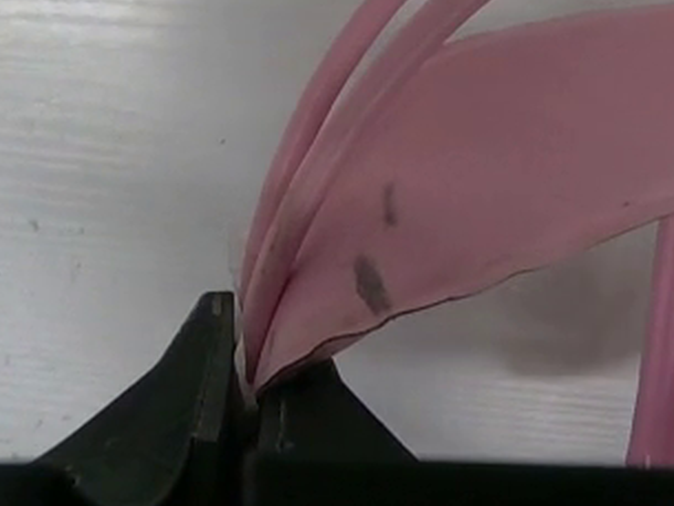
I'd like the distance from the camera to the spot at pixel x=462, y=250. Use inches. 4.0 in
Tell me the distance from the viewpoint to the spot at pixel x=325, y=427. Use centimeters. 9.2 cm
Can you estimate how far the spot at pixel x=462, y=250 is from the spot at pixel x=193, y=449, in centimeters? 3.9 cm
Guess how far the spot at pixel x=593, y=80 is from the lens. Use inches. 4.5 in
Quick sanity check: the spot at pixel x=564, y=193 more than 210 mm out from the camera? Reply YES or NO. NO
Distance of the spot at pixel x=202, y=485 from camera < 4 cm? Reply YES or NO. NO
